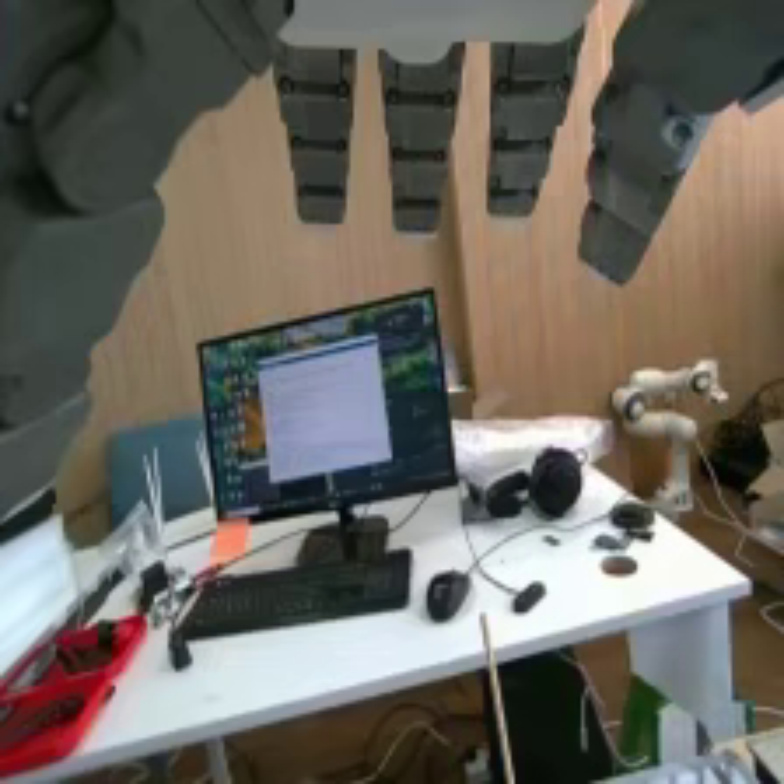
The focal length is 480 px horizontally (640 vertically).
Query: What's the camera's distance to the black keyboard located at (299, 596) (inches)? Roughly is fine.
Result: 36 inches
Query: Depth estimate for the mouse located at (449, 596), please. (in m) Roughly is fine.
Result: 0.79 meters
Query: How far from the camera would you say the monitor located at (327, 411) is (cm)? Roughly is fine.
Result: 106 centimeters
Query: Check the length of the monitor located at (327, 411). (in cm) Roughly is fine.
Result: 53 centimeters
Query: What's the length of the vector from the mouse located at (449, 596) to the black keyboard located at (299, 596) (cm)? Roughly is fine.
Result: 30 centimeters
